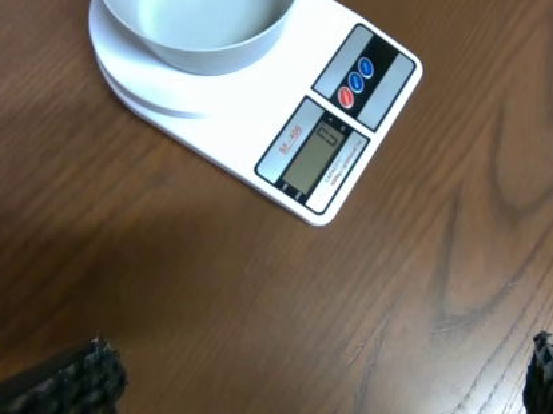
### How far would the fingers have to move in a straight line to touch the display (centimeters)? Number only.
21.7

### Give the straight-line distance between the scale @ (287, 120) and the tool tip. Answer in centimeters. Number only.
22.8

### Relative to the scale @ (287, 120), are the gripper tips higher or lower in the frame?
lower

